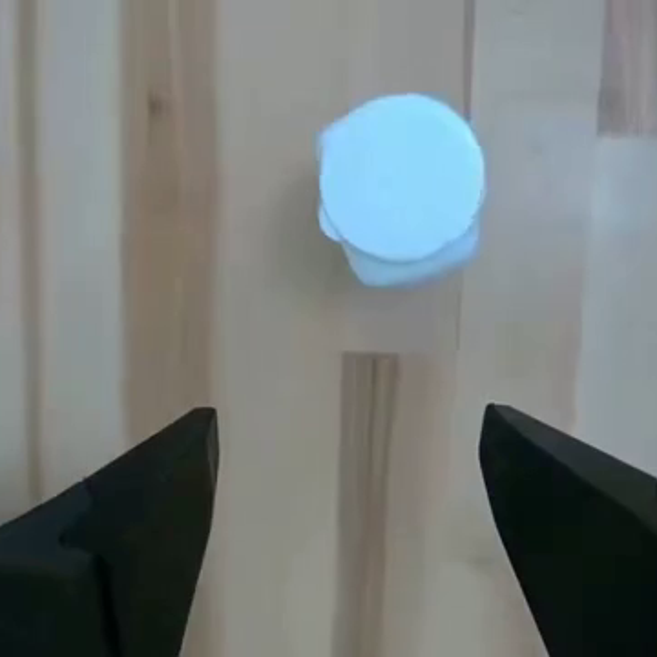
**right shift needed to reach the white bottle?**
yes

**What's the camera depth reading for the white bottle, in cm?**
about 13.8 cm

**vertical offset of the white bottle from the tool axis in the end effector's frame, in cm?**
4.6 cm up

